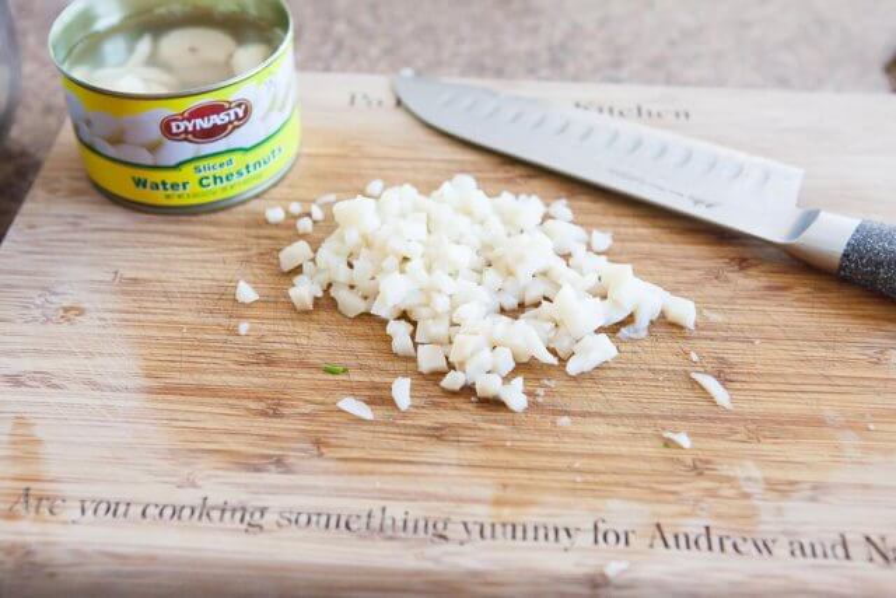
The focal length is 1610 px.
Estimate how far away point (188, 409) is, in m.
0.563
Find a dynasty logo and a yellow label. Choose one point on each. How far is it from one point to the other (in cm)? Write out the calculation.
Dynasty logo: at (207, 121), depth ~ 60.9 cm
Yellow label: at (191, 137), depth ~ 61.2 cm
Gap across the image ~ 0.9 cm
Depth gap = 61.2 - 60.9 = 0.3 cm
Distance = sqrt(gap across the image**2 + depth gap**2) = sqrt(0.9**2 + 0.3**2) = 0.9 cm
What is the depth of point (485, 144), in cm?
66.5
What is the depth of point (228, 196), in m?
0.638
